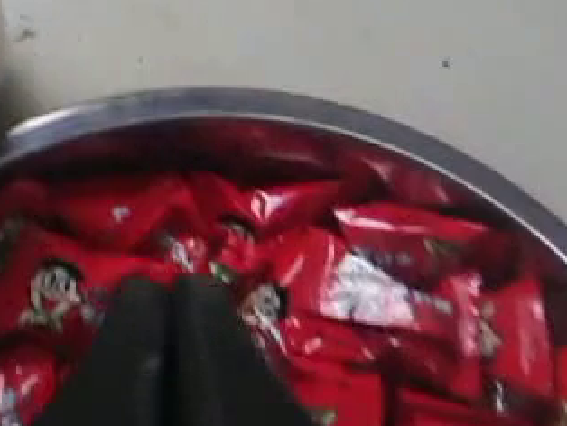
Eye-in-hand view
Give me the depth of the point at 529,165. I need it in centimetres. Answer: about 26.8 centimetres
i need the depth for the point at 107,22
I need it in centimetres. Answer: about 24.7 centimetres
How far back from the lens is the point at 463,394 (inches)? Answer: about 8.7 inches
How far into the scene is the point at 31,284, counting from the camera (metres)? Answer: about 0.191 metres
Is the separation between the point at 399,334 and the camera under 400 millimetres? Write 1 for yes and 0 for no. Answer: 1
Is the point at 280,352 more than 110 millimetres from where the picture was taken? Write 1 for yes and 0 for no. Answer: 1
